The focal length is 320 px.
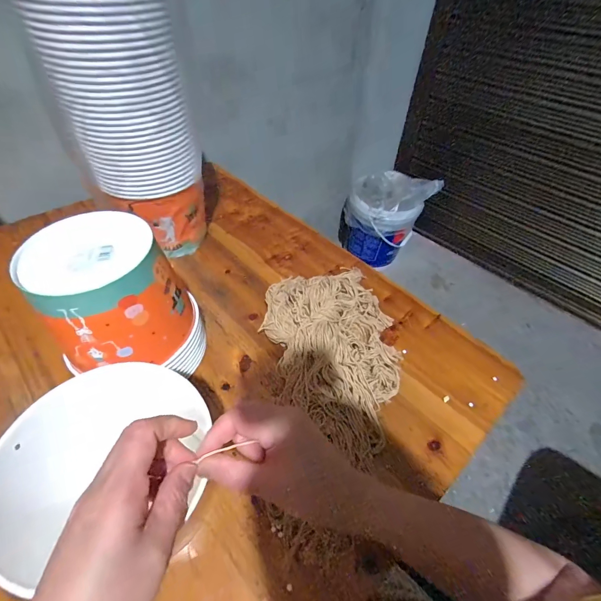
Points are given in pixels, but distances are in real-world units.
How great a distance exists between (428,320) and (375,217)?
0.889 meters

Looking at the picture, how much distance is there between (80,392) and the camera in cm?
28.4

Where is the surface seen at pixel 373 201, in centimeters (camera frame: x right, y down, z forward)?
(29.5, -39.8, 129.7)

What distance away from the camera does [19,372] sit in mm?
443

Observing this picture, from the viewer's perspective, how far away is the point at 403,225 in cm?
136.8

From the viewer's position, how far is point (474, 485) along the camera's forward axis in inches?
38.60

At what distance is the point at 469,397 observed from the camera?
431 mm

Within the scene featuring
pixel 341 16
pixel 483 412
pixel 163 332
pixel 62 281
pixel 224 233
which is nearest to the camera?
pixel 62 281

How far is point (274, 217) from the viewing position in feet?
2.302

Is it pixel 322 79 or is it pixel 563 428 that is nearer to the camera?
pixel 563 428

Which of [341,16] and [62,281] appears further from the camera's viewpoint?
[341,16]

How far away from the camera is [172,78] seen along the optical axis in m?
0.428

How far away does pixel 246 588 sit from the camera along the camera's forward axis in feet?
1.002

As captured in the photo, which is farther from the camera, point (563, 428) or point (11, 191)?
point (563, 428)

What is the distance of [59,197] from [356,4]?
110.8 cm

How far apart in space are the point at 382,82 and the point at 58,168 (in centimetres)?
119.6

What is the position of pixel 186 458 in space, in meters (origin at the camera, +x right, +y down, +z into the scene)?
(-0.085, 0.118, 0.240)

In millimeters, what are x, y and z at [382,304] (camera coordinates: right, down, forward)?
(140, 8, 549)

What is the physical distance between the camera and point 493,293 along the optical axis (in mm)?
1424

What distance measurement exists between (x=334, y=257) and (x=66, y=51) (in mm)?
463

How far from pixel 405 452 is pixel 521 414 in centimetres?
108.8

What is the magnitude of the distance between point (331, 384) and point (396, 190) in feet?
3.797

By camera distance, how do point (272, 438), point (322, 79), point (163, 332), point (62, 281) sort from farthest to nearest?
point (322, 79), point (163, 332), point (62, 281), point (272, 438)
